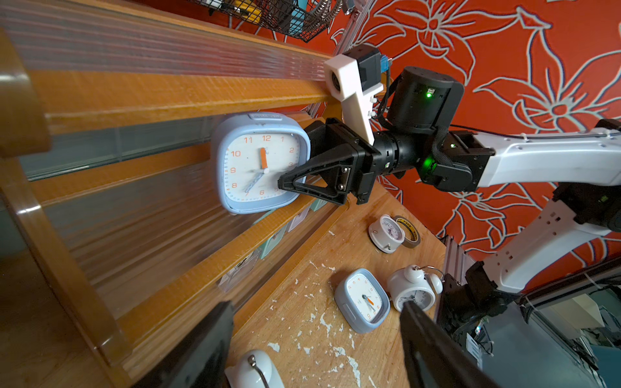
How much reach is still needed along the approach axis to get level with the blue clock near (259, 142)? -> approx. 5.5 in
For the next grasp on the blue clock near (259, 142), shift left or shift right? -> left
